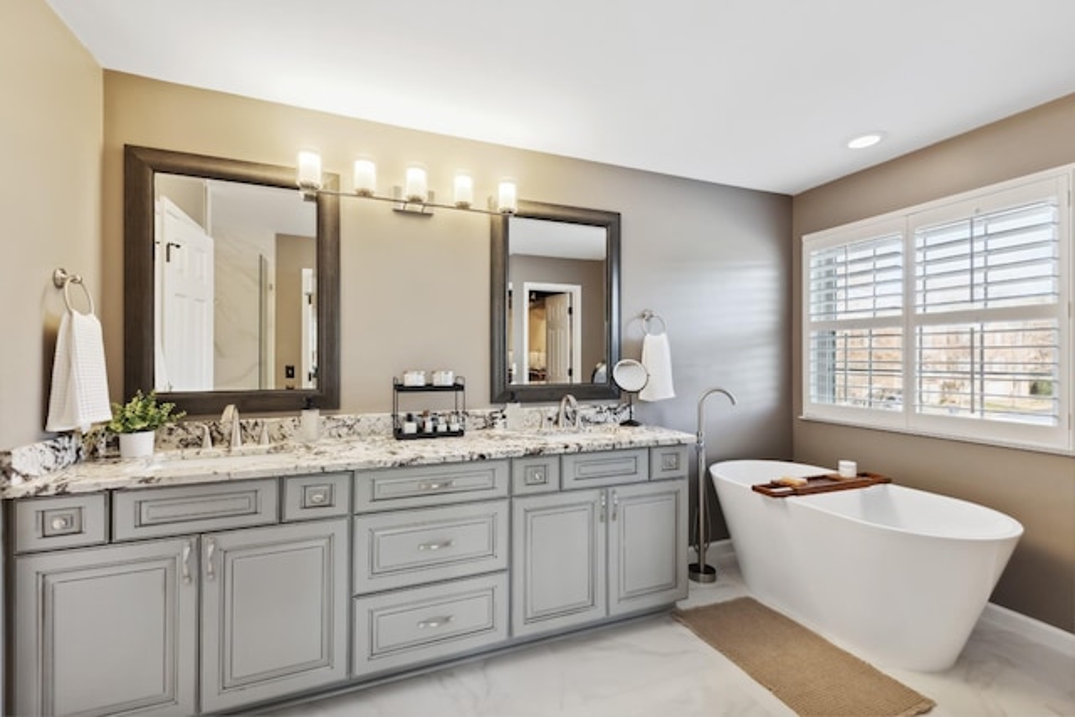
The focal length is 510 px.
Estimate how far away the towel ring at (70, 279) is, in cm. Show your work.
Opposite edges: (59, 267), (89, 314)
Physical span ≈ 19.5 cm
Apparent span = sqrt((89 - 59)^2 + (314 - 267)^2) = 56 px
Distance from the camera = focal length * physical span / apparent span = 510 * 19.5 / 56 = 177.6 cm
